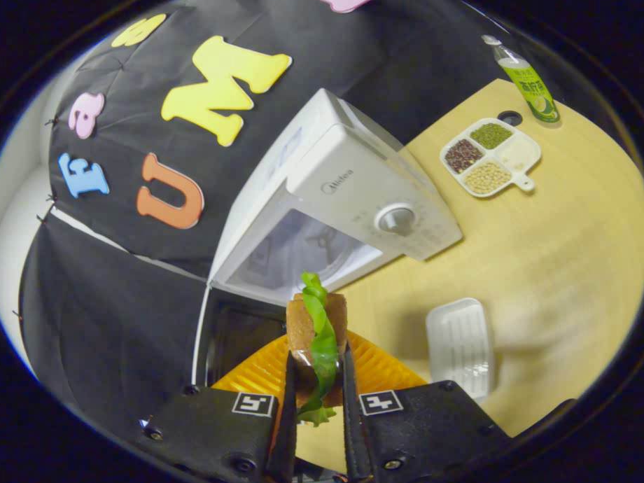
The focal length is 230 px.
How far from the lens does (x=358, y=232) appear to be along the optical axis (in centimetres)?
26.4

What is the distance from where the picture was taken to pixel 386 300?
37.4 cm

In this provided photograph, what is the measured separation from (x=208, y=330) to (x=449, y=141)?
0.651m

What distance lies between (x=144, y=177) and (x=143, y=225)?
12.53 inches

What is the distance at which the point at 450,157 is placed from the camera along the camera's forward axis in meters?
0.354

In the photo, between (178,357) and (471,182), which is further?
(178,357)

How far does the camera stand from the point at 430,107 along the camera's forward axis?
0.456m

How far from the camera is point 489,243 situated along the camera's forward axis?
9.96 inches

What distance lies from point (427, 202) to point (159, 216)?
1001mm

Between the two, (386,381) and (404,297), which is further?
(404,297)

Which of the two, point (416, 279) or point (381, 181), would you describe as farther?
point (416, 279)

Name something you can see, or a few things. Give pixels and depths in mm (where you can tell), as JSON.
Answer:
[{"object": "sandwich", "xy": [316, 332], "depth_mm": 109}, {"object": "white tray", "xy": [460, 346], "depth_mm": 220}, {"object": "white microwave", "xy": [351, 199], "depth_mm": 221}, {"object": "green bottle", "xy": [525, 76]}]

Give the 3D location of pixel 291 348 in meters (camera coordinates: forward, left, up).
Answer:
(0.110, 0.016, -0.066)

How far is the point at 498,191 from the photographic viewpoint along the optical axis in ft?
0.841

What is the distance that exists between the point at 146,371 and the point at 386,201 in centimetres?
133.0

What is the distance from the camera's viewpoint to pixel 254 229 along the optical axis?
0.974 ft

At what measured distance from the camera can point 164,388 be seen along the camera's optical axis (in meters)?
0.662

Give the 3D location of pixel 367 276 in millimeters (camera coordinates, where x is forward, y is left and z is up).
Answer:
(439, -92, -78)
